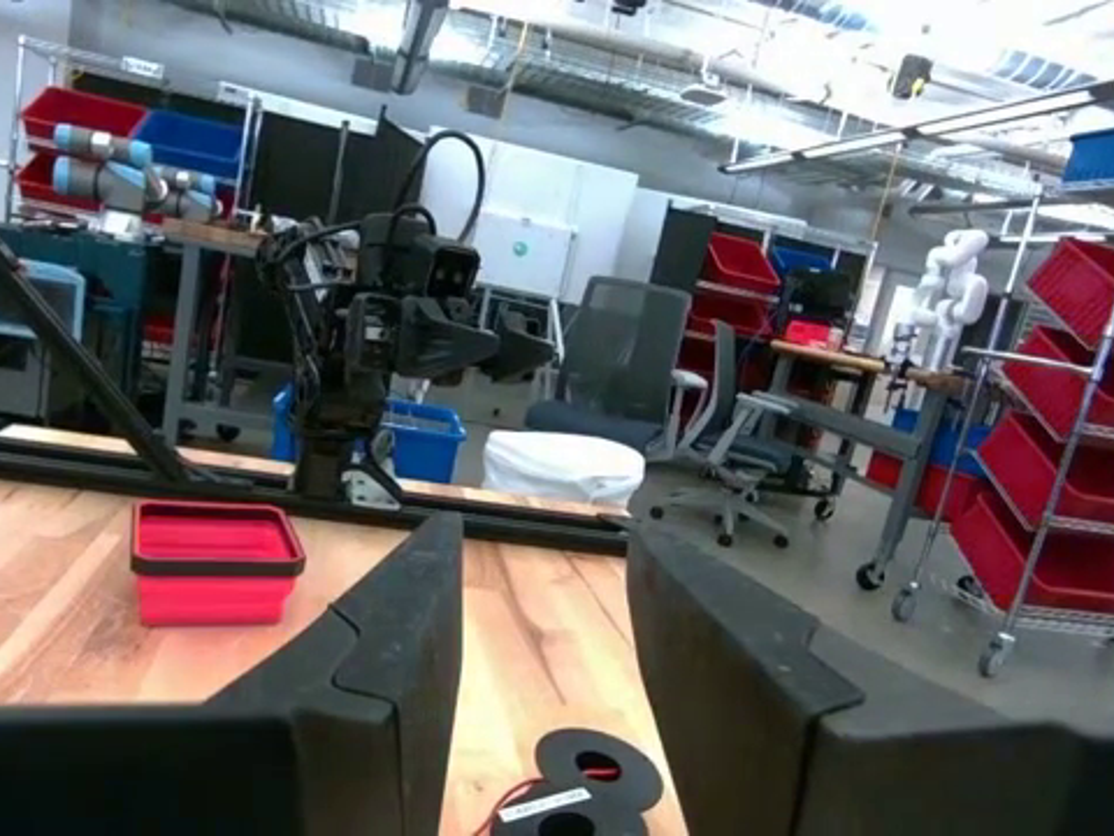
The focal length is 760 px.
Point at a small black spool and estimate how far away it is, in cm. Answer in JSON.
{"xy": [576, 751], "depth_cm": 40.4}
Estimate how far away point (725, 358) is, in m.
3.49
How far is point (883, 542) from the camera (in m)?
3.29
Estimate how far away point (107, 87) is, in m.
3.89
